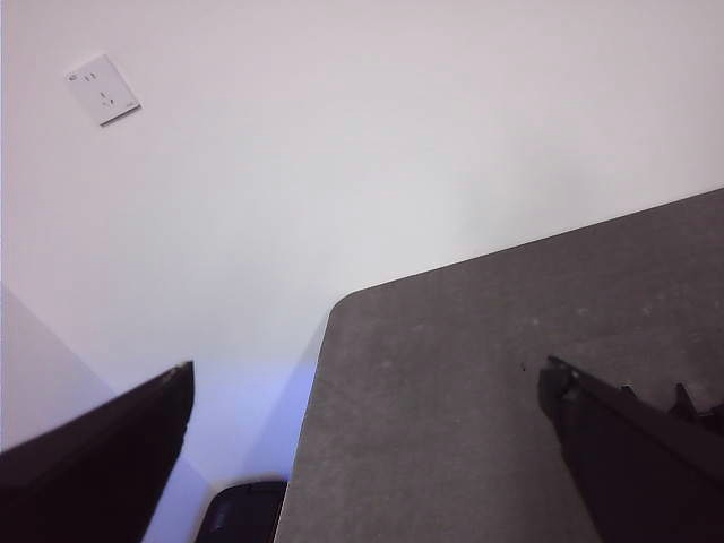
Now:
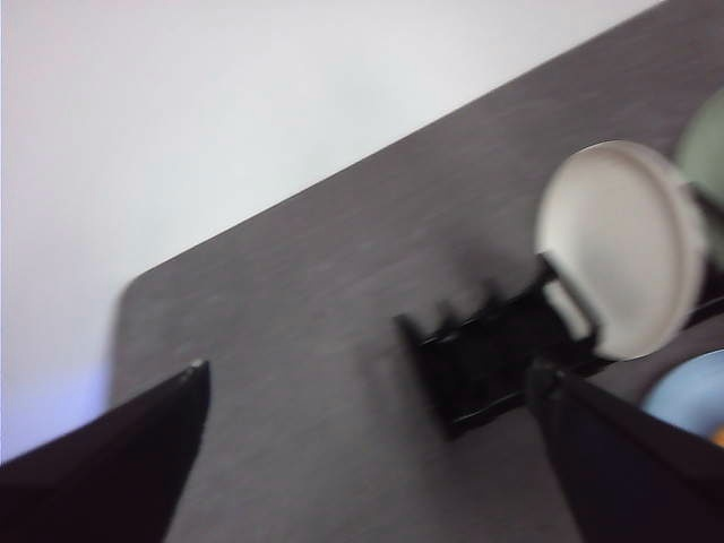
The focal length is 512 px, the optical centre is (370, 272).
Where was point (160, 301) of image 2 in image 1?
[369, 319]
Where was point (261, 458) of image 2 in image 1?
[444, 487]
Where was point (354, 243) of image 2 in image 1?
[572, 305]
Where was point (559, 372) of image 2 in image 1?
on the gripper
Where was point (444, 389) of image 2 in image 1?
hidden
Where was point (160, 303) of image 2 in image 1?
[368, 321]
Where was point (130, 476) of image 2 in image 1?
on the gripper
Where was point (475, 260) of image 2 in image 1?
[720, 351]
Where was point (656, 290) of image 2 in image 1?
out of view
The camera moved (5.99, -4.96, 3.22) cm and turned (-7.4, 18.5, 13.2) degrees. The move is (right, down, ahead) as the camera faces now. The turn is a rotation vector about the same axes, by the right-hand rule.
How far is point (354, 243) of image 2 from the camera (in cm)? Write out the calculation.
Same point in image 1: (572, 305)
Lens distortion: small
Without the rotation = (572, 305) rotated by (7.4, -18.5, -13.2) degrees = (393, 213)
Disparity in x = 393 - 354 = 39 px
Pixels from centre = 393 - 370 = 23 px
Depth = (focal length · move right - pixels from centre · move ahead) / disparity = (512 · 5.99 - 23 · 3.22) / 39 = (3066.88 - 74.06) / 39 = 2992.82 / 39 = 76.7 cm
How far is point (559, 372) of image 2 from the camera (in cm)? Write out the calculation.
Same point in image 1: it moves with the camera, so can't triangulate
Depth ≈ 11.9 cm
